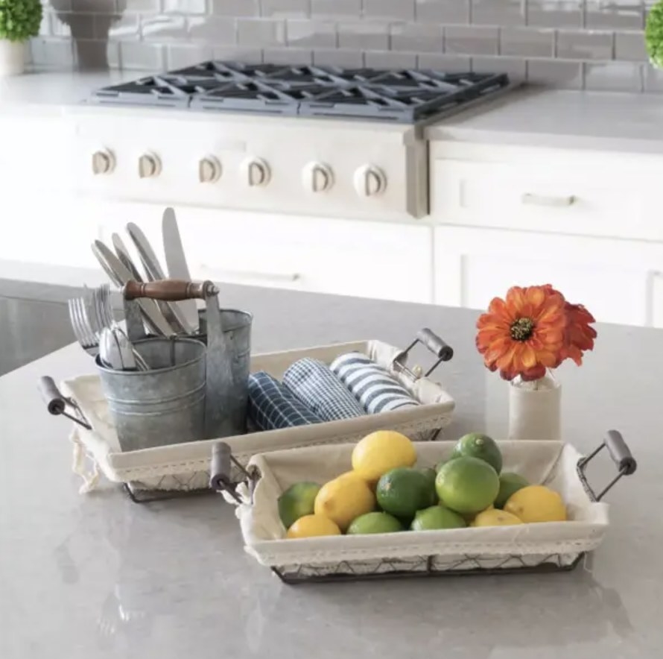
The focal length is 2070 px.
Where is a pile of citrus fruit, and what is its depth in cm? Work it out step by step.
Position in the image: (416, 493)
Edges: (278, 502), (557, 493)
Size in pixels = sqrt((557 - 278)**2 + (502 - 493)**2) = 279 px
True size ~ 25.7 cm
Distance from the camera = focal length * true size / size in pixels = 2070 * 25.7 / 279 = 190.7 cm
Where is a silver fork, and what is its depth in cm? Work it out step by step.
Position in the image: (111, 322)
Edges: (93, 288), (142, 370)
Size in pixels = sqrt((142 - 93)**2 + (370 - 288)**2) = 96 px
True size ~ 10.1 cm
Distance from the camera = focal length * true size / size in pixels = 2070 * 10.1 / 96 = 217.8 cm
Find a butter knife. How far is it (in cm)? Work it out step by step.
Position in the image: (178, 262)
Edges: (165, 210), (196, 329)
Size in pixels = sqrt((196 - 165)**2 + (329 - 210)**2) = 123 px
True size ~ 12.9 cm
Distance from the camera = focal length * true size / size in pixels = 2070 * 12.9 / 123 = 217.1 cm
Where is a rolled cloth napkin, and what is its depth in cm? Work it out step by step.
Position in the image: (371, 384)
Edges: (335, 358), (413, 406)
Size in pixels = sqrt((413 - 335)**2 + (406 - 358)**2) = 92 px
True size ~ 9.7 cm
Distance from the camera = focal length * true size / size in pixels = 2070 * 9.7 / 92 = 218.2 cm
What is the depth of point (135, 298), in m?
2.065
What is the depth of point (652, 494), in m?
2.047
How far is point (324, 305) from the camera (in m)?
2.647
